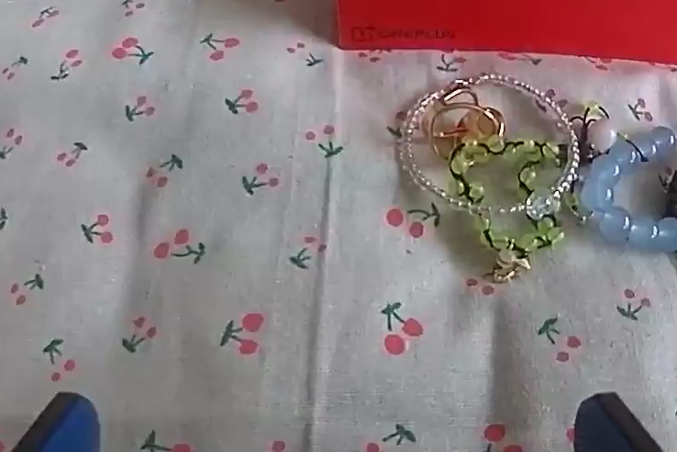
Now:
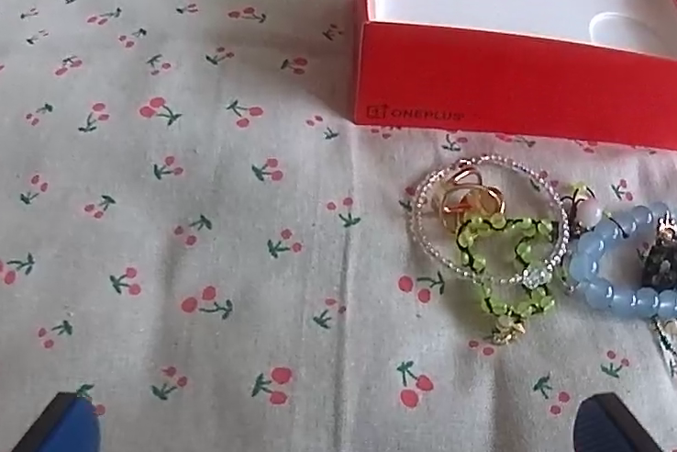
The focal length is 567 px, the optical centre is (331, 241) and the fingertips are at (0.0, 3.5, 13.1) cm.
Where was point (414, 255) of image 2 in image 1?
[403, 185]
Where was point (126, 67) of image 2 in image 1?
[101, 12]
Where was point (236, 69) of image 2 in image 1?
[213, 2]
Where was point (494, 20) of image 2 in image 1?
out of view
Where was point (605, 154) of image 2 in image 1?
[620, 72]
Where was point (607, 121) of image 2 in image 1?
[621, 35]
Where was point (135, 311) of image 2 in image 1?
[106, 261]
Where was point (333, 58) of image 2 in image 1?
out of view
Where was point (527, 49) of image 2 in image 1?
out of view
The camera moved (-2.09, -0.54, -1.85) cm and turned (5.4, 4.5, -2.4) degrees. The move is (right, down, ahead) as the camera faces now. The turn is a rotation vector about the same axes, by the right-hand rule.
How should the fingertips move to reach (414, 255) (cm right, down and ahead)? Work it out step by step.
Same point in image 1: (403, 185)
Lens distortion: small
With the camera's turn undone = (403, 185) rotated by (-5.4, -4.5, 2.4) degrees = (359, 241)
Disparity in x = 359 - 414 = -55 px
Pixels from centre = 359 - 331 = 28 px
Depth = (focal length · move right - pixels from centre · move ahead) / disparity = (567 · (-2.09) - 28 · (-1.85)) / (-55) = (-1185.03 - (-51.8)) / (-55) = -1133.23 / (-55) = 20.6 cm
Right of the camera = (x - centre x) · depth / focal length = (414 - 331) · 20.6 / 567 = 3.0 cm
Down from the camera = (y - centre y) · depth / focal length = (255 - 241) · 20.6 / 567 = 0.5 cm
Offset = (right, down, depth) - fingertips = (3.0, 0.5, 20.6) - (0.0, 3.5, 13.1) = (3.0, -3.0, 7.5) cm
Between the fingers? no
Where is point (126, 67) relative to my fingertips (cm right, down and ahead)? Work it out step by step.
Same point in image 1: (101, 12)
Lens distortion: too large to triangulate
Depth by eye ≈ 24.3 cm
Right of the camera ≈ -9.6 cm
Down from the camera ≈ -8.1 cm
Offset = (right, down, depth) - fingertips = (-9.6, -8.1, 24.3) - (0.0, 3.5, 13.1) = (-9.6, -11.6, 11.2) cm
Between the fingers? no
